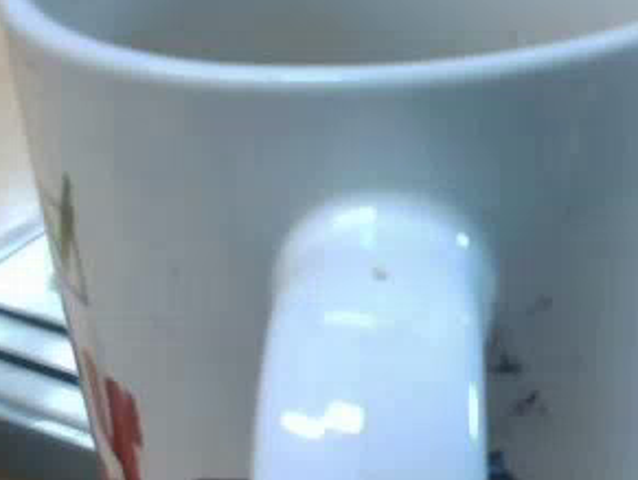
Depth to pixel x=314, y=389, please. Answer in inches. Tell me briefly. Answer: Looks like 3.9 inches.
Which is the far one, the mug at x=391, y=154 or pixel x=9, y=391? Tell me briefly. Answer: Pixel x=9, y=391, by depth.
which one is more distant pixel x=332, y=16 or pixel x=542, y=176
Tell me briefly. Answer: Pixel x=332, y=16.
